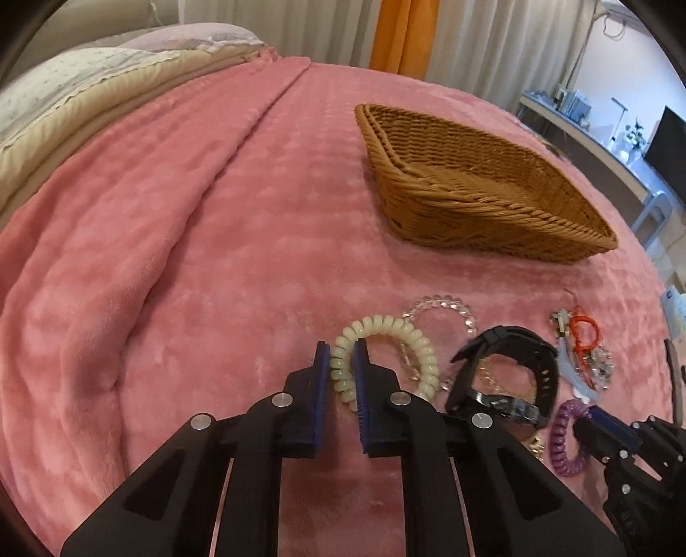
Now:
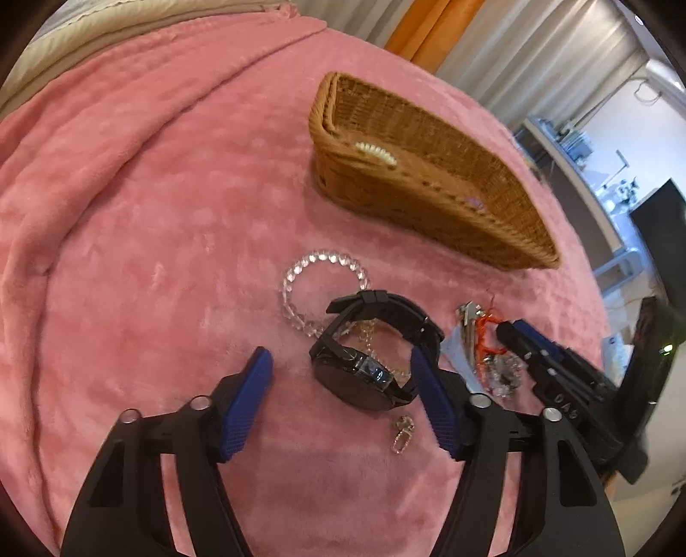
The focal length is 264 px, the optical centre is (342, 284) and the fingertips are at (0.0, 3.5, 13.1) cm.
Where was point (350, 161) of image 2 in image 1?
[439, 201]
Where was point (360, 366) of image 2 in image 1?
[511, 410]
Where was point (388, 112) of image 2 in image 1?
[423, 134]
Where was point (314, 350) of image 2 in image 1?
[450, 404]
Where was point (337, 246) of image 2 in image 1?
[436, 290]
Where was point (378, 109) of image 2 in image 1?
[413, 133]
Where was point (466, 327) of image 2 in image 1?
[563, 334]
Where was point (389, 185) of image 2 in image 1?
[477, 216]
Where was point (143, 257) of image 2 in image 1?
[235, 352]
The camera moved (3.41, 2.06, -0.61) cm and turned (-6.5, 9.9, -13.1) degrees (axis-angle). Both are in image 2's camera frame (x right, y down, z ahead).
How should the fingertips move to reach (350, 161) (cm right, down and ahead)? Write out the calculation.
Same point in image 1: (439, 201)
Lens distortion: too large to triangulate
Depth: about 13.7 cm
Right of the camera: about 0.4 cm
Down from the camera: about -6.9 cm
Offset = (right, down, depth) - fingertips = (0.4, -6.9, 13.7) - (0.0, 3.5, 13.1) = (0.4, -10.4, 0.6) cm
Would the fingertips close on that exact spot? no
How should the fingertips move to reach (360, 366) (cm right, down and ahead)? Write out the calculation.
Same point in image 1: (511, 410)
Lens distortion: too large to triangulate
Depth: about 10.9 cm
Right of the camera = (x - centre x) * depth / focal length = (360 - 342) * 10.9 / 264 = 0.7 cm
Down from the camera = (y - centre y) * depth / focal length = (366 - 284) * 10.9 / 264 = 3.4 cm
Offset = (right, down, depth) - fingertips = (0.7, 3.4, 10.9) - (0.0, 3.5, 13.1) = (0.7, -0.1, -2.2) cm
Would the fingertips close on that exact spot? yes
